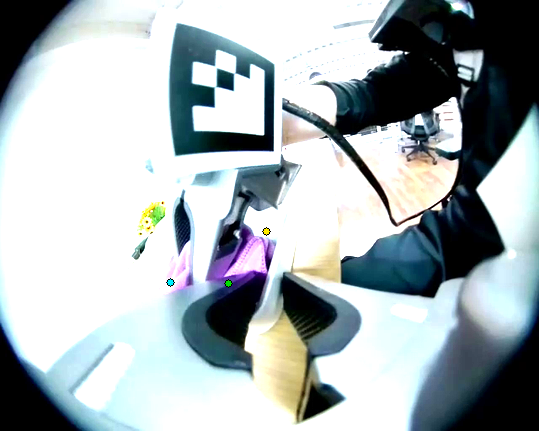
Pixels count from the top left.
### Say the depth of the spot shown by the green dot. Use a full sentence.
The camera sees the spot shown by the green dot at a depth of 2.6 in.

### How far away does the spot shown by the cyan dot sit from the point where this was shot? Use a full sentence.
The estimated depth of the spot shown by the cyan dot from the camera is 4.3 in.

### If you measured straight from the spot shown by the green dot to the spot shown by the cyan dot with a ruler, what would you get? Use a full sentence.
Going straight from the spot shown by the green dot to the spot shown by the cyan dot covers 4.0 in.

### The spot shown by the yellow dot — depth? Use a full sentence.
In camera coordinates, the spot shown by the yellow dot has a depth of 7.2 in.

